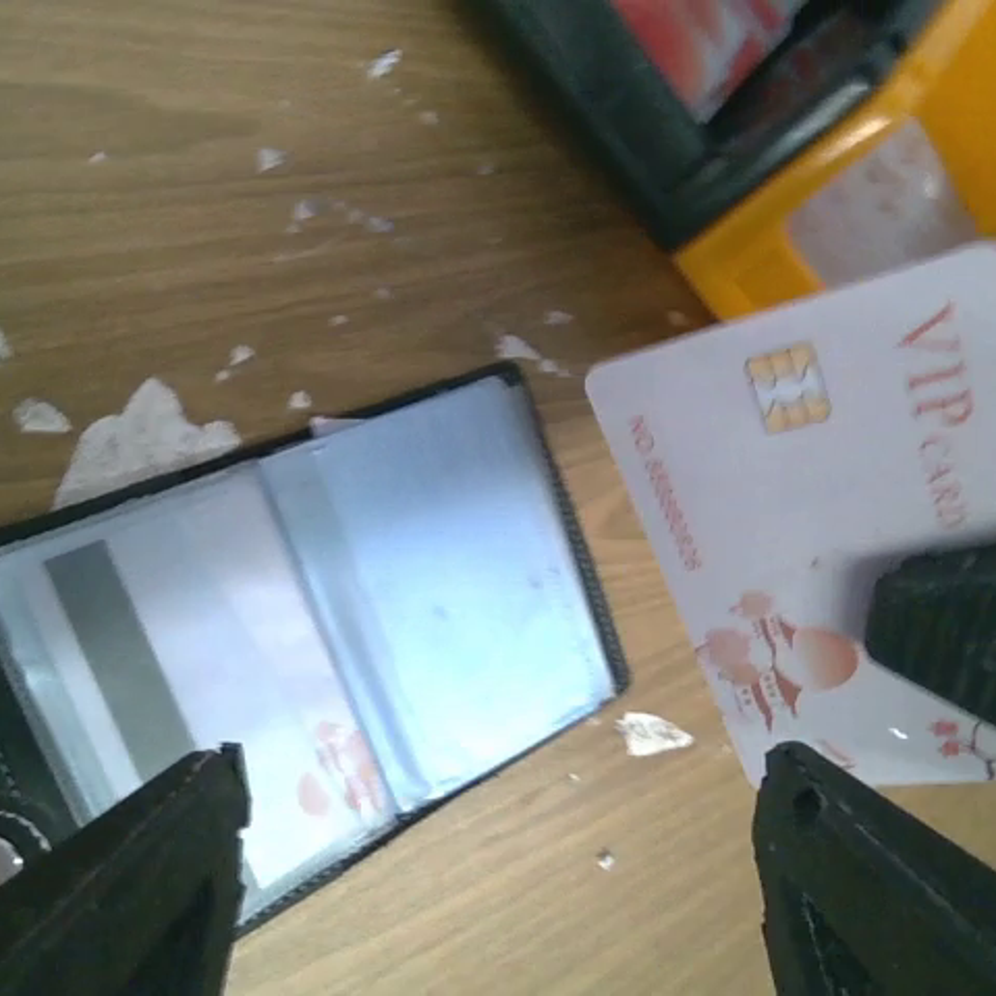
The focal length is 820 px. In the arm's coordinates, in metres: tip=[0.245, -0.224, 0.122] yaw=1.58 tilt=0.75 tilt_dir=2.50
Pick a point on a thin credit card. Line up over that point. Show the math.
Thin credit card: at (828, 436)
Spot straight below the gripper: (273, 709)
Gap right in the image ~ 0.044 m
Gap up in the image ~ 0.045 m
Image right, in the arm's axes = (cos(yaw), sin(yaw)) = (cos(1.58), sin(1.58)) = (-0.009, 1.000)
Image up, in the arm's axes = (-sin(yaw), cos(yaw)) = (-1.000, -0.009)
Move = gap right * image right + gap up * image up = 0.044 * (-0.009, 1.000) + 0.045 * (-1.000, -0.009) = (-0.045, 0.044) m
New position = tip + move = (0.245, -0.224) + (-0.045, 0.044) = (0.200, -0.180) m
Length of the move = sqrt((-0.045)**2 + 0.044**2) = 0.063 m
Lined up before moving (within 0.02 m)? 0.063 >= 0.02, so no
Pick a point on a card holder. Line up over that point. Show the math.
Card holder: at (366, 602)
Spot straight below the gripper: (273, 709)
Gap right in the image ~ 0.022 m
Gap up in the image ~ 0.024 m
Image right, in the arm's axes = (cos(yaw), sin(yaw)) = (cos(1.58), sin(1.58)) = (-0.009, 1.000)
Image up, in the arm's axes = (-sin(yaw), cos(yaw)) = (-1.000, -0.009)
Move = gap right * image right + gap up * image up = 0.022 * (-0.009, 1.000) + 0.024 * (-1.000, -0.009) = (-0.024, 0.022) m
New position = tip + move = (0.245, -0.224) + (-0.024, 0.022) = (0.221, -0.202) m
Length of the move = sqrt((-0.024)**2 + 0.022**2) = 0.033 m
Lined up before moving (within 0.02 m)? 0.033 >= 0.02, so no
